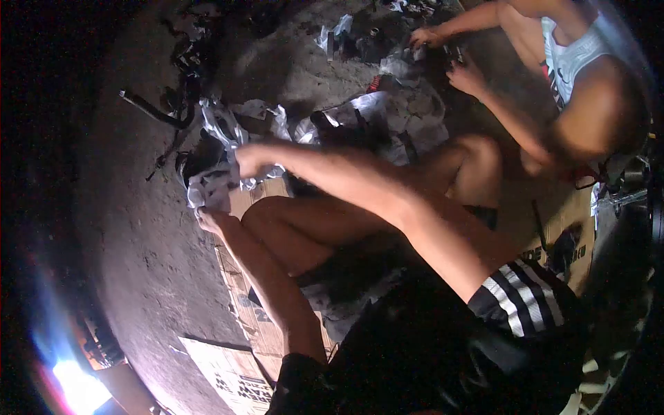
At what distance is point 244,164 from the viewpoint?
0.35 meters

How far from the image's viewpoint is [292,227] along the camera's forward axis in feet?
1.47

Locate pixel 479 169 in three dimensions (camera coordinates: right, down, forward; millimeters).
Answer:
(331, -95, 409)

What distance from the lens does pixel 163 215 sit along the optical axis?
28.54 inches

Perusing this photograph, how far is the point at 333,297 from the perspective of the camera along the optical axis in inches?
18.09

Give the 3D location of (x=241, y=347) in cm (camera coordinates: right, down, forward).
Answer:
(-43.2, 61.5, 72.9)

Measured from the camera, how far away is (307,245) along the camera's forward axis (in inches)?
17.73

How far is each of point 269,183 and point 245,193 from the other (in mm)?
95

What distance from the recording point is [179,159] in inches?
24.72

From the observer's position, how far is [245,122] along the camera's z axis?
0.65 m

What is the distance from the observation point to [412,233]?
0.23m

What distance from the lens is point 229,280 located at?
0.69m

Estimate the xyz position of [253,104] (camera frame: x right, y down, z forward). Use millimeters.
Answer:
(-296, -367, 635)
